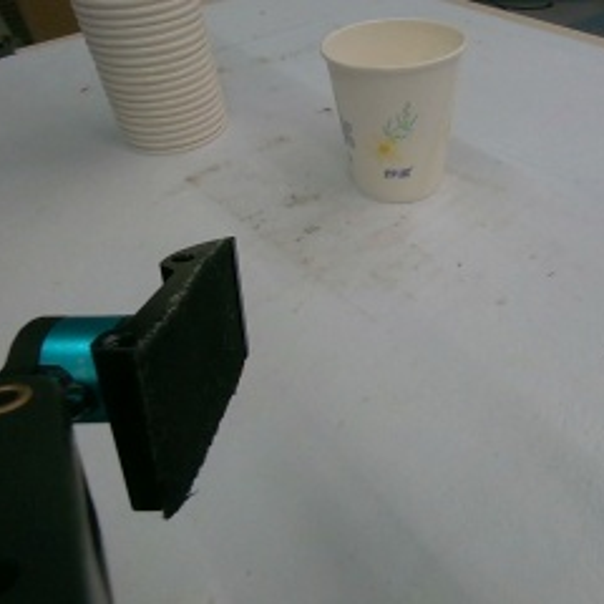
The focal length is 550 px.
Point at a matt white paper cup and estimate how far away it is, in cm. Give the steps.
Position in the image: (144, 33)
Opposite edges: (100, 82), (211, 57)
Span in pixels = sqrt((211 - 100)^2 + (82 - 57)^2) = 114 px
Real span ≈ 7.0 cm
Distance = focal length * real span / span in pixels = 550 * 7.0 / 114 = 33.8 cm
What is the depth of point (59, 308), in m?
0.260
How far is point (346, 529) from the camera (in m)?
0.180
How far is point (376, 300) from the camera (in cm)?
25.7
